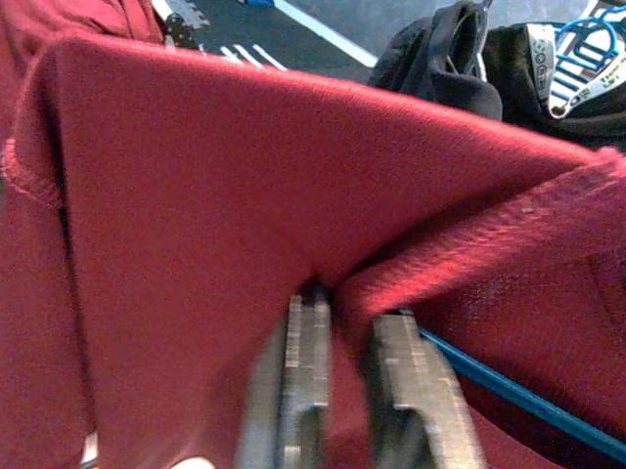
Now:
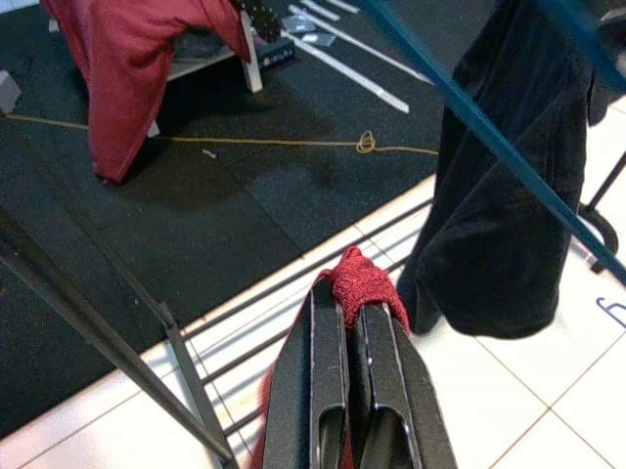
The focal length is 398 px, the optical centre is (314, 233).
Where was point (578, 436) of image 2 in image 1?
out of view
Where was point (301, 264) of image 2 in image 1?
hidden
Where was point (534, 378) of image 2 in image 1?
hidden
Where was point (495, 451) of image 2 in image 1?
out of view
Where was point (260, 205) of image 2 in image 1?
hidden
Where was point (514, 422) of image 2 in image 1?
out of view
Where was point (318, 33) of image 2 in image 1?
hidden
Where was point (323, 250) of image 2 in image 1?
hidden
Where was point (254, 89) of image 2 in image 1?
hidden
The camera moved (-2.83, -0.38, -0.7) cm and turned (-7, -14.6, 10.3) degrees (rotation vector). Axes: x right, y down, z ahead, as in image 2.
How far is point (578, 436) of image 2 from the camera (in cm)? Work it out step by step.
Same point in image 1: out of view, so can't triangulate
Depth by eye ≈ 82.3 cm
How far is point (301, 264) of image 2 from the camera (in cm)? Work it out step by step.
Same point in image 1: hidden, so can't triangulate
Depth by eye ≈ 104.9 cm
